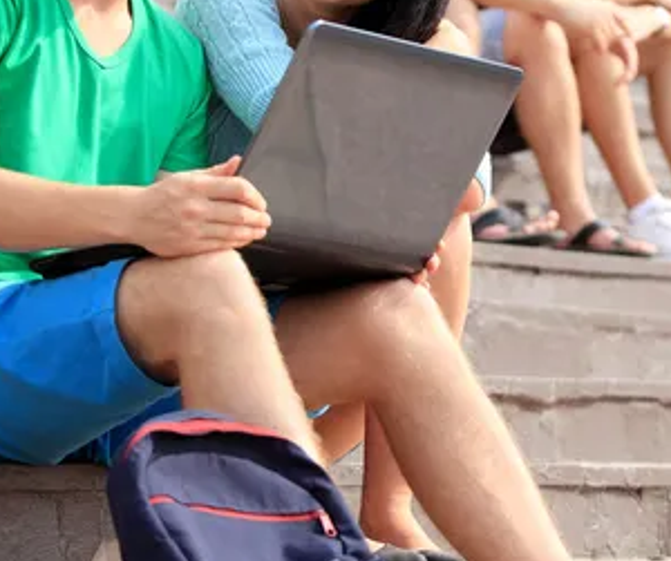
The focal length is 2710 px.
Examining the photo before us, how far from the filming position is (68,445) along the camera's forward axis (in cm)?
387

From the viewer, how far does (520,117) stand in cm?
668

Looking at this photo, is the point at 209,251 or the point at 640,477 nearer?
the point at 209,251

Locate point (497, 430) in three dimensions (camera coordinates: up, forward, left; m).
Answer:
(-0.20, 3.71, -0.22)

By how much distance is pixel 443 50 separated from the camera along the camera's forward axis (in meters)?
3.82

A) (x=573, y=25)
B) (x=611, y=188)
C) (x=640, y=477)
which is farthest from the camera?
(x=611, y=188)

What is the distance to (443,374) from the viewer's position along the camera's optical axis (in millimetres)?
3703

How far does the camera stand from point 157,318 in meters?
3.49

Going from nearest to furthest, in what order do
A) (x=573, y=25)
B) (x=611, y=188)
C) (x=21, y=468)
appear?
(x=21, y=468) → (x=573, y=25) → (x=611, y=188)

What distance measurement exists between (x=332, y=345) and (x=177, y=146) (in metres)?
0.45

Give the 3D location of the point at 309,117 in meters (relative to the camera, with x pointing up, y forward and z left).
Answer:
(0.22, 3.63, 0.03)

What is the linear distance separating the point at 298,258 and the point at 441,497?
14.9 inches

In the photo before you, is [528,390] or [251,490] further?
[528,390]

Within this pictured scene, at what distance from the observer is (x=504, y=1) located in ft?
21.4

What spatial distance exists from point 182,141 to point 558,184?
111 inches

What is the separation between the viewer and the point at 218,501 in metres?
3.36

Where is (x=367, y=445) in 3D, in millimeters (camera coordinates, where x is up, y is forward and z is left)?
(-257, 4219, -50)

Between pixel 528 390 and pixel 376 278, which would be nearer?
pixel 376 278

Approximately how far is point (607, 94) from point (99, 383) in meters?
3.42

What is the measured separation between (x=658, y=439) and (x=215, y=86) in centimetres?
203

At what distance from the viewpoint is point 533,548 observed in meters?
3.70

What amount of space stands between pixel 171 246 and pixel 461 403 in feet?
1.61

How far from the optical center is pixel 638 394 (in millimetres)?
5708
